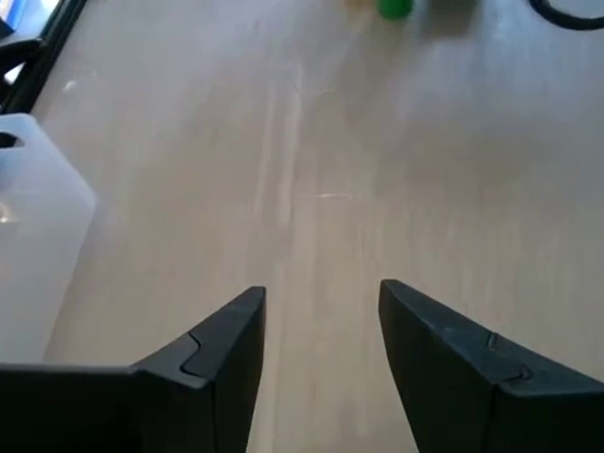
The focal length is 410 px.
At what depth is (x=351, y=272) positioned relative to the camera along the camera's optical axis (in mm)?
263

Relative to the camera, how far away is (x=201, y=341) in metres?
0.067

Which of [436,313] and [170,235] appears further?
[170,235]

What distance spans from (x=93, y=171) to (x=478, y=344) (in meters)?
0.356

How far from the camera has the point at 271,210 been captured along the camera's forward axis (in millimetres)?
295

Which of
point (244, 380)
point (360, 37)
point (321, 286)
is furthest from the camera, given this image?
point (360, 37)

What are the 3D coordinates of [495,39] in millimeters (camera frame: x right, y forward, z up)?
(152, 333, 148)

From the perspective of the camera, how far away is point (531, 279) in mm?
242

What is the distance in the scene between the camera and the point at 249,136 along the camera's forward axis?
333 mm

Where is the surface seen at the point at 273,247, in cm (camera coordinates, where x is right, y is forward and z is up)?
(-2.0, 28.0, -1.4)

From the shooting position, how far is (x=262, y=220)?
29.2 cm

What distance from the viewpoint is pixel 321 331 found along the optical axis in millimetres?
248

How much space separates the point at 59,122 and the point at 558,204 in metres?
0.427

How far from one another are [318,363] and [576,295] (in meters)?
0.148

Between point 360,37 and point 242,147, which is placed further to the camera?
point 360,37

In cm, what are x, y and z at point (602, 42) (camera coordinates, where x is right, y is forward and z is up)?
(21.9, 31.4, 13.5)

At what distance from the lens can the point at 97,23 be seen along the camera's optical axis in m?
0.458

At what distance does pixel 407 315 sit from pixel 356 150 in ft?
0.763

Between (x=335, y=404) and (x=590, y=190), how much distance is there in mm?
202

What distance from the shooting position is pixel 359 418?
0.729 feet

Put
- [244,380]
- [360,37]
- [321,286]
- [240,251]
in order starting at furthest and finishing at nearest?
[360,37] > [240,251] > [321,286] > [244,380]

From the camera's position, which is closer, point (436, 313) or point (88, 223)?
point (436, 313)

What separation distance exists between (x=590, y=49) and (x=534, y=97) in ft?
0.198
